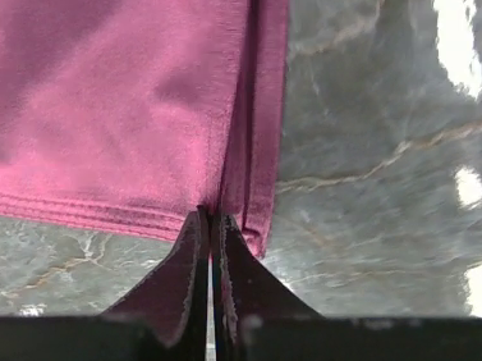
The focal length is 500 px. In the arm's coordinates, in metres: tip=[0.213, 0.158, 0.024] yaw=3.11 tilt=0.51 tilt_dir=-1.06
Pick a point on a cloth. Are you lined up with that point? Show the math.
Cloth: pixel (49, 24)
Spot straight below the gripper: (224, 202)
Gap right in the image ≈ -0.052 m
Gap up in the image ≈ 0.055 m
Image right, in the arm's axes = (cos(yaw), sin(yaw)) = (cos(3.11), sin(3.11)) = (-1.000, 0.032)
Image up, in the arm's axes = (-sin(yaw), cos(yaw)) = (-0.032, -1.000)
Move = gap right * image right + gap up * image up = -0.052 * (-1.000, 0.032) + 0.055 * (-0.032, -1.000) = (0.050, -0.057) m
Goal = tip + move = (0.213, 0.158) + (0.050, -0.057) = (0.263, 0.101) m
Length of the move = sqrt(0.050^2 + (-0.057)^2) = 0.076 m
Lined up (within 0.02 m)? 0.076 >= 0.02, so no
